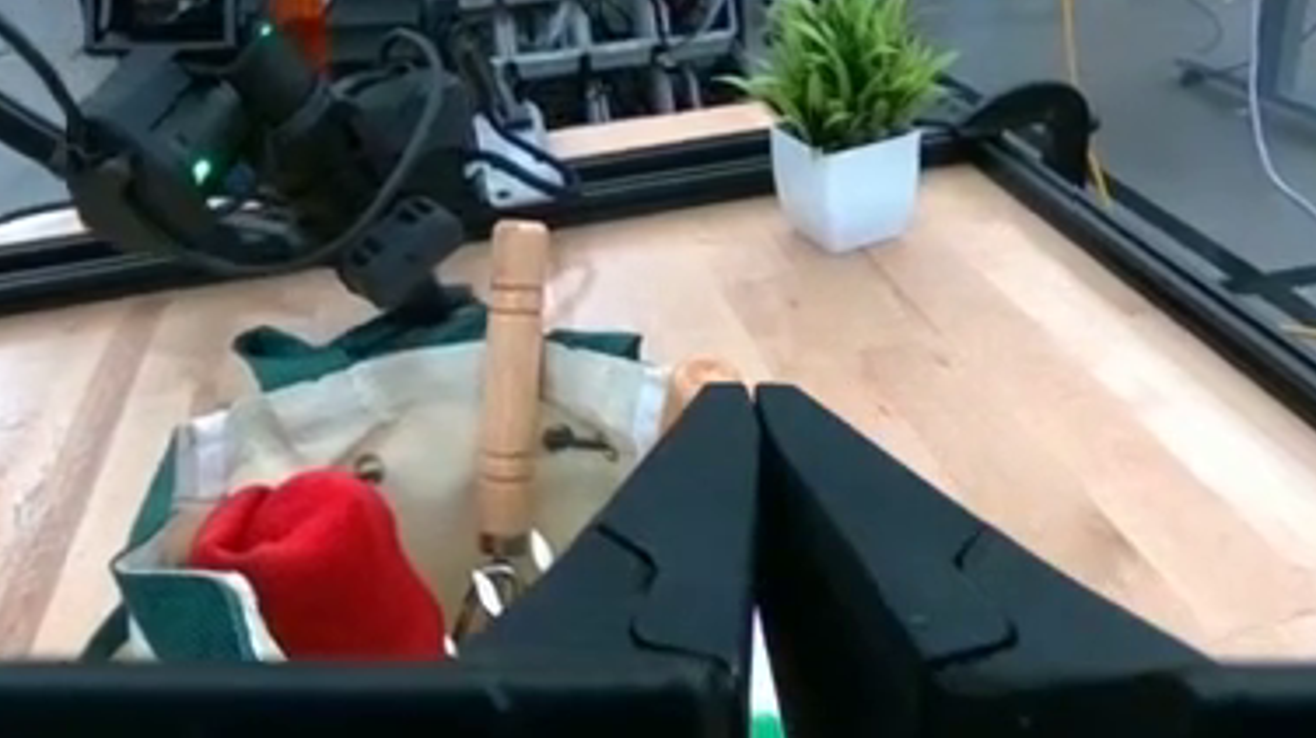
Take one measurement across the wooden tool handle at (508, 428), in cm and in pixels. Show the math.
Actual size ≈ 9.4 cm
Opposite edges: (502, 541), (521, 223)
Apparent size = sqrt((521 - 502)^2 + (541 - 223)^2) = 319 px
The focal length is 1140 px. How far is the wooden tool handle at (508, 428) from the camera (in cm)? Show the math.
Distance = focal length * actual size / apparent size = 1140 * 9.4 / 319 = 33.6 cm
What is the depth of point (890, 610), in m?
0.063
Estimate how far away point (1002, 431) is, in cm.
50.8
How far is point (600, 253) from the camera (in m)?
0.709
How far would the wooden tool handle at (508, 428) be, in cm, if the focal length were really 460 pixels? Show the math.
Distance = focal length * actual size / apparent size = 460 * 9.4 / 319 = 13.6 cm
